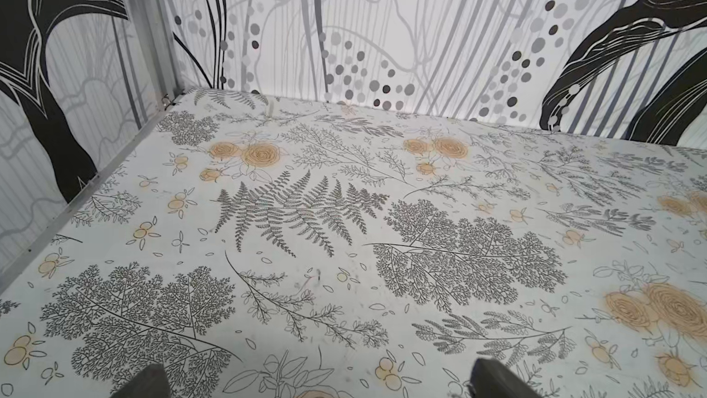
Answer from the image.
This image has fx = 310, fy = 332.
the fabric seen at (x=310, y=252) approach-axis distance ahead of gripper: 14.7 centimeters
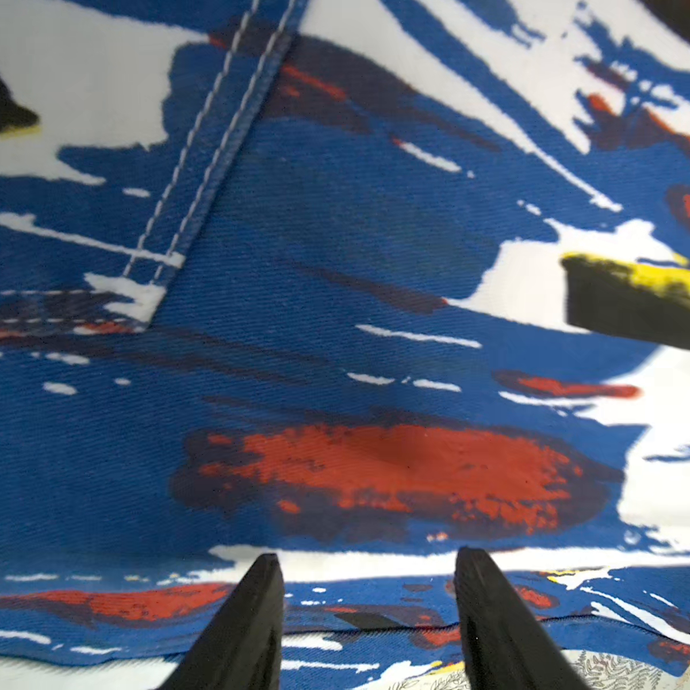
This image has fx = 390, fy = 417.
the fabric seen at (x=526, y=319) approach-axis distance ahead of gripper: 3.9 centimeters
